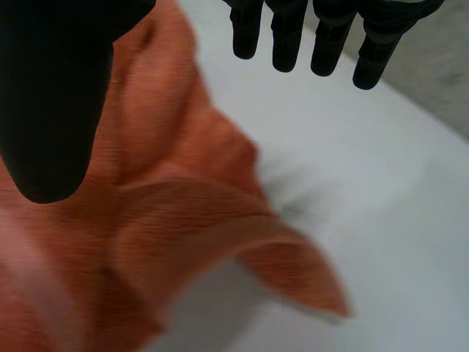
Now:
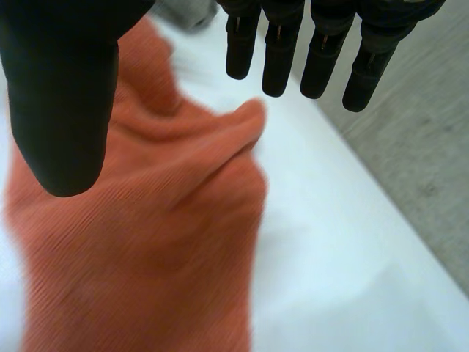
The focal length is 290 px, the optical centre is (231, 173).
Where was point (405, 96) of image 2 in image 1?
out of view
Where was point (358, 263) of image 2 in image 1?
[401, 161]
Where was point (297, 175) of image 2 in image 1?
[316, 95]
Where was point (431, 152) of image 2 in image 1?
[445, 38]
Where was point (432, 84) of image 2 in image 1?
out of view
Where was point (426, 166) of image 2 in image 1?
[443, 54]
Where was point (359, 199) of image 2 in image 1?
[381, 106]
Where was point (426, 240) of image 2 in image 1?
[457, 131]
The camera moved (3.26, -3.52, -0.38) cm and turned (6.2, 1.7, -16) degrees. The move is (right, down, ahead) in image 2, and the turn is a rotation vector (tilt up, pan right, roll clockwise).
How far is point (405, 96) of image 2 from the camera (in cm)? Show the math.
Match in image 1: out of view, so can't triangulate
Estimated depth ≈ 59.5 cm
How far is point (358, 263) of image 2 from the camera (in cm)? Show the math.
Match in image 1: (401, 161)
Lens distortion: small
Without the rotation = (401, 161) rotated by (-6.2, -1.7, 16) degrees = (384, 238)
Shift in x = 384 - 358 = 26 px
Pixels from centre = 384 - 231 = 153 px
Depth = (focal length * move right - pixels from centre * move ahead) / shift = (290 * 3.26 - 153 * (-0.38)) / 26 = (945.4 - (-58.14)) / 26 = 1003.54 / 26 = 38.6 cm
